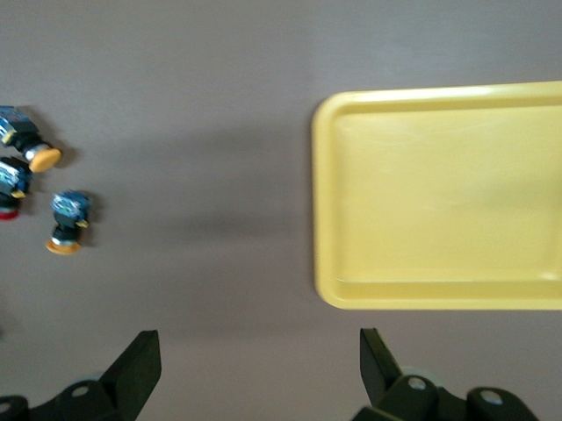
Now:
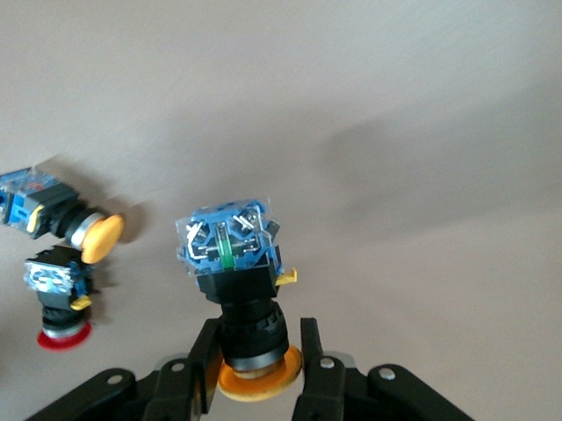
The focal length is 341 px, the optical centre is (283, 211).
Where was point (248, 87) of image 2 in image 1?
[150, 106]
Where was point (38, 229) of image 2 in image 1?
[9, 142]
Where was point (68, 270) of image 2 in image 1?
[18, 172]
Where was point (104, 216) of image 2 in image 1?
[49, 147]
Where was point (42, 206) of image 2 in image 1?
[15, 131]
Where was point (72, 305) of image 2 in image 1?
[12, 193]
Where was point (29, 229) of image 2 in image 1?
[3, 141]
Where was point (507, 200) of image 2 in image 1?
[267, 205]
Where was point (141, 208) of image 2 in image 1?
[74, 150]
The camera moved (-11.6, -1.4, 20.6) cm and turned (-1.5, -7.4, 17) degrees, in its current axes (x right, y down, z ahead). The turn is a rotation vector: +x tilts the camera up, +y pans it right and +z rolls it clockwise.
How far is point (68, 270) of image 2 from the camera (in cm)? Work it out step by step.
Same point in image 1: (18, 172)
Lens distortion: small
Corrected for the turn = (18, 172) rotated by (1.5, 7.4, -17) degrees = (81, 233)
Shift in y = 233 - 270 = -37 px
Pixels from centre = 233 - 211 = 22 px
Depth = (focal length * move down - pixels from centre * move ahead) / shift = (341 * (-1.4) - 22 * 20.6) / (-37) = (-477.4 - 453.2) / (-37) = -930.6 / (-37) = 25.2 cm
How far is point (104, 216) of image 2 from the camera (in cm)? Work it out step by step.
Same point in image 1: (49, 147)
Lens distortion: small
Corrected for the turn = (49, 147) rotated by (1.5, 7.4, -17) degrees = (99, 203)
Shift in y = 203 - 216 = -13 px
Pixels from centre = 203 - 211 = -8 px
Depth = (focal length * move down - pixels from centre * move ahead) / shift = (341 * (-1.4) - (-8) * 20.6) / (-13) = (-477.4 - (-164.8)) / (-13) = -312.6 / (-13) = 24.0 cm
